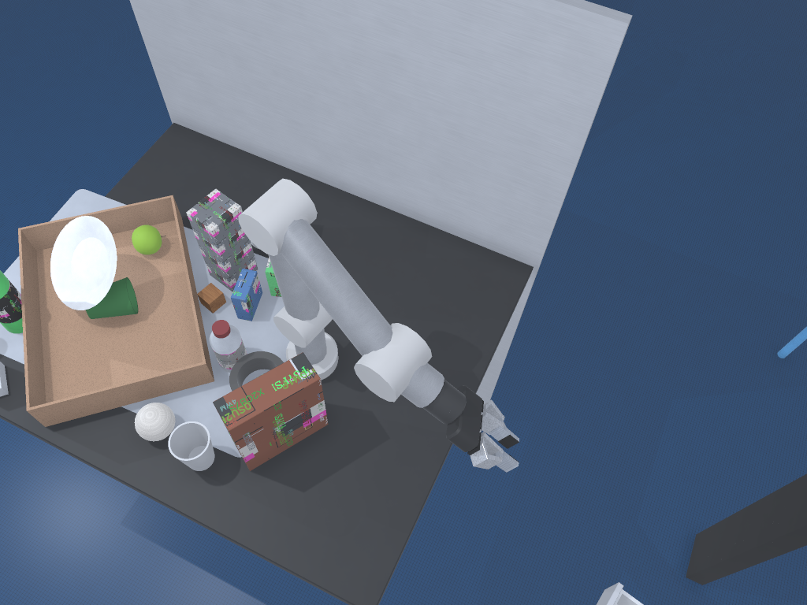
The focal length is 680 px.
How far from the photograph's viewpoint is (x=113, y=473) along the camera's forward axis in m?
1.166

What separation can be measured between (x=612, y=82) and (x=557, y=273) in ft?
3.583

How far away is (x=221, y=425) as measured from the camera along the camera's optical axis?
121.7 centimetres

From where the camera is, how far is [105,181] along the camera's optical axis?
2620 mm

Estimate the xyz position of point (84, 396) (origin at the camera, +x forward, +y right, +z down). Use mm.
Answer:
(1160, -545, 161)

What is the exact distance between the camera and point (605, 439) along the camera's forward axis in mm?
2152

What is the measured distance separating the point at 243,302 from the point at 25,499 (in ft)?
4.048

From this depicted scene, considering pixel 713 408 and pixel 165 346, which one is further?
pixel 713 408

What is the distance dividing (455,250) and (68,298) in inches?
30.12

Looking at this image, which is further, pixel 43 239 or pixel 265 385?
pixel 43 239

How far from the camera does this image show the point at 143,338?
1.298 metres

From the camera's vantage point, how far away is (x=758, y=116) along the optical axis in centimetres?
293.2

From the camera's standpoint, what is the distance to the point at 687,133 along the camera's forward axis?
112.82 inches

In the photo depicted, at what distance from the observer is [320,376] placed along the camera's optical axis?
4.100 feet

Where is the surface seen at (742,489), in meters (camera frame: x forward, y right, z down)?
(2.083, 1.043, 0.575)

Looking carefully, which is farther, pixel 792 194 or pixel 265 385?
pixel 792 194

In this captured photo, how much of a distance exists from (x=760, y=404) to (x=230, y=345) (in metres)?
1.828
